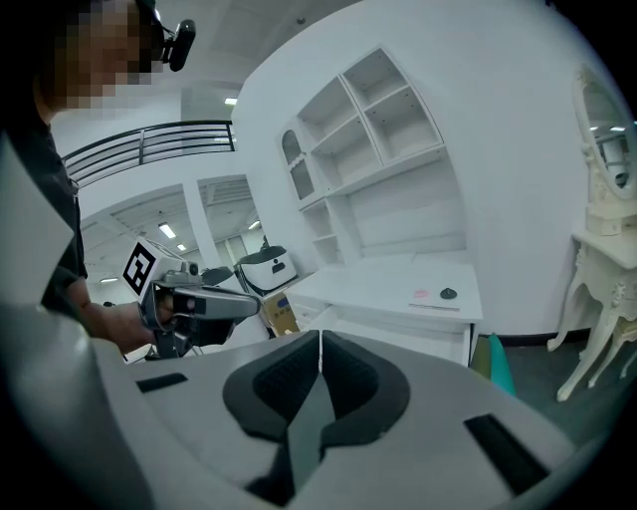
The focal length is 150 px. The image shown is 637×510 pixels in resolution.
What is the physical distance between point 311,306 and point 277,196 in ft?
4.69

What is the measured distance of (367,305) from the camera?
532 millimetres

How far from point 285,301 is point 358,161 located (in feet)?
4.03

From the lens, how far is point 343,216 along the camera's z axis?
1026 millimetres

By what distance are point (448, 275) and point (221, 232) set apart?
5294 mm

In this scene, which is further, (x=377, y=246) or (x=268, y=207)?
(x=268, y=207)

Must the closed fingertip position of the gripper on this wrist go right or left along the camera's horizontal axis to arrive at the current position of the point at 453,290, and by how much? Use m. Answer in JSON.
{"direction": "right", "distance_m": 0.450}

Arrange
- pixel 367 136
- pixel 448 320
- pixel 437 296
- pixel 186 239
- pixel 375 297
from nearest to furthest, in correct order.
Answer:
pixel 448 320 → pixel 437 296 → pixel 375 297 → pixel 367 136 → pixel 186 239

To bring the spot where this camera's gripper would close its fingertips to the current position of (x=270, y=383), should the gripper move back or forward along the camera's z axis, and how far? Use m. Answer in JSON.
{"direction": "back", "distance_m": 0.053}

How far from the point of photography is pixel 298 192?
1.07 meters

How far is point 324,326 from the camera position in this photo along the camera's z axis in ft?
2.15

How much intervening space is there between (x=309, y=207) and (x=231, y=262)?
464.7 cm

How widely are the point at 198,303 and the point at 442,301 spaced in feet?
1.94

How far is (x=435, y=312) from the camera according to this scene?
0.36 m

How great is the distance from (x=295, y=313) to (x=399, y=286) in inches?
27.79

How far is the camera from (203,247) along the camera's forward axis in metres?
1.72

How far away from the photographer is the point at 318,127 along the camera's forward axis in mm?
952

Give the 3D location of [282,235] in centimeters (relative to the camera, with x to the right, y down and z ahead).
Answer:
(-49.4, -26.9, 191.9)

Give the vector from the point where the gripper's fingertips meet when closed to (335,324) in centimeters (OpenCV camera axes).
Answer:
(8.3, 27.3, 57.5)

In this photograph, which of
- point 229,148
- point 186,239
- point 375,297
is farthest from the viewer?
point 186,239

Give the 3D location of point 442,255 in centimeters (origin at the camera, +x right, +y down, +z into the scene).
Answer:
(66.7, -0.4, 68.7)

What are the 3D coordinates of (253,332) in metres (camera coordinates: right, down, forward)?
(-0.593, 0.677, 1.192)

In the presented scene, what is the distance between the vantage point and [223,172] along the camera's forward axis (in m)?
1.93

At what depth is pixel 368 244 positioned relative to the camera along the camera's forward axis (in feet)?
3.62

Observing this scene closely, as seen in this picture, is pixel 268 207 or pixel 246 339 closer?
pixel 246 339

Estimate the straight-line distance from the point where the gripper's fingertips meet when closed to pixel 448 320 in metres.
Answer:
0.44

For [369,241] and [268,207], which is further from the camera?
[268,207]
